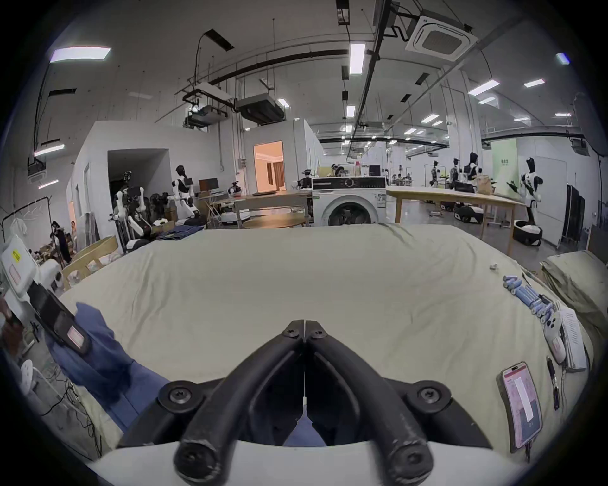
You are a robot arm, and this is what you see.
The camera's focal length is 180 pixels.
1. Tell me how far into the scene pixel [239, 350] sits, measured from the camera.
The range from the camera to pixel [239, 350] is 0.9 ft.
2. Work out how far pixel [212, 156] is from the camera's viewpoint.
Seen from the camera, pixel [212, 156] lies at a depth of 17.2 ft.
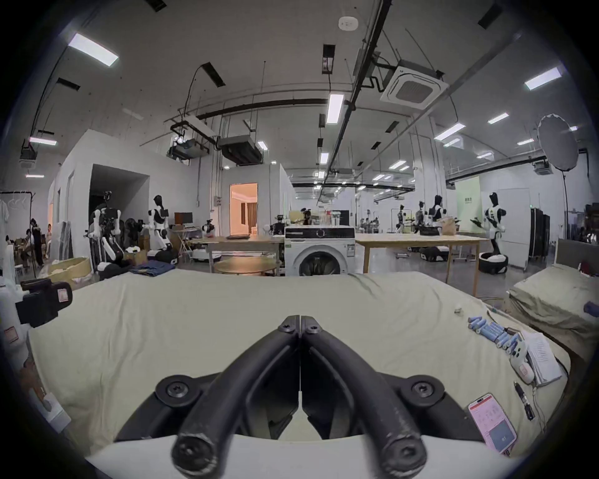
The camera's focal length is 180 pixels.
3. Tell me how far into the scene pixel [266, 170] sits, measured from the camera.
The range from the camera to pixel [266, 170] is 20.3 ft.
4. Work out how far pixel [216, 113] is from the camera's viewpoint.
Seen from the camera, pixel [216, 113] lies at a depth of 10.9 ft.
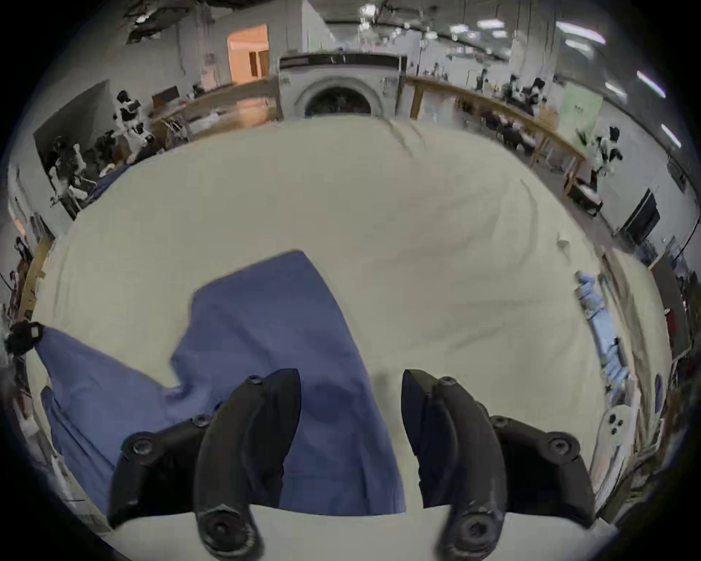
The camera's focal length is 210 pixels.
5. Tell me how far into the scene pixel [401, 336] sits, measured from the camera.
The range from the camera to pixel [401, 336] is 0.5 ft.
6. Work out how far pixel [362, 176] is from the camera's viewpoint.
Seen from the camera, pixel [362, 176] lies at a depth of 1.0 ft.
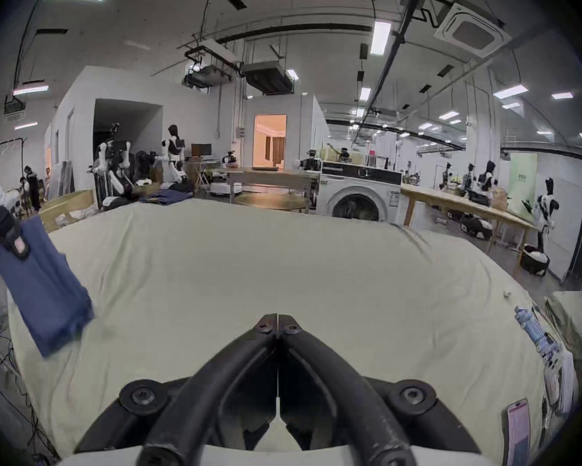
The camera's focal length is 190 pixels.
7. Tell me how far into the scene pixel [372, 141] sits, measured from the camera.
The range from the camera to pixel [372, 141] is 23.0 ft.
8. Work out how far pixel [351, 203] is from the camera's viewpoint.
Seen from the camera, pixel [351, 203] lies at a depth of 4.4 ft.
